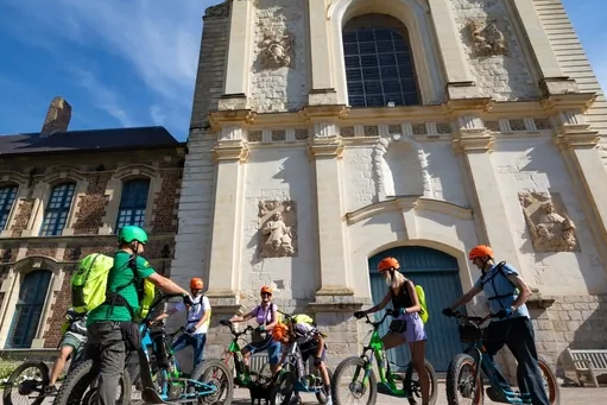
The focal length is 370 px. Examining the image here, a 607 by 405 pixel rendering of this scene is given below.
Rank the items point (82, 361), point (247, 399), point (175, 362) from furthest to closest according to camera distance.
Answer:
point (247, 399) → point (175, 362) → point (82, 361)

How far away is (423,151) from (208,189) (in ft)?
21.8

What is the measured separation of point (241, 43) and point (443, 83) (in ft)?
23.7

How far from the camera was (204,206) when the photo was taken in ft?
35.2

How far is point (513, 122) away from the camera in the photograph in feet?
39.2

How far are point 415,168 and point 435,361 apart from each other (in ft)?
18.1

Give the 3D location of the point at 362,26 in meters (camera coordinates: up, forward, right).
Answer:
(7.23, 15.95, 2.41)

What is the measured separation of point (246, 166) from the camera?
11307 millimetres

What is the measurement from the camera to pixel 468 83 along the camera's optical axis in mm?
12365

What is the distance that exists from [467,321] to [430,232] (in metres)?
5.91

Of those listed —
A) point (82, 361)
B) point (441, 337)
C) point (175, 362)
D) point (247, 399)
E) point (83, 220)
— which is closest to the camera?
point (82, 361)

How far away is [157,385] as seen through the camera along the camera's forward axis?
12.0 ft

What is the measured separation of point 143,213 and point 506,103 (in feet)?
42.3

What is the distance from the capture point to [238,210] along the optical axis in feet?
34.2

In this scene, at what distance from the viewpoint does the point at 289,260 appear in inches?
386

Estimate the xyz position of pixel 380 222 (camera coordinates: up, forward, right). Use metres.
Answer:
(-0.59, 10.37, 2.13)

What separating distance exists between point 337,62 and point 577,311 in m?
10.4

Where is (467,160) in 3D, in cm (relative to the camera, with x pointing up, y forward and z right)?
(117, 1109, 473)

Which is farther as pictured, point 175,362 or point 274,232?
point 274,232

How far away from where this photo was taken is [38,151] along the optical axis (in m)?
14.5

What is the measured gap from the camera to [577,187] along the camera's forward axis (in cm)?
1072

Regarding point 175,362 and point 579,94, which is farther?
point 579,94

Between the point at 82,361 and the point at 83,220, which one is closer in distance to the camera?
the point at 82,361
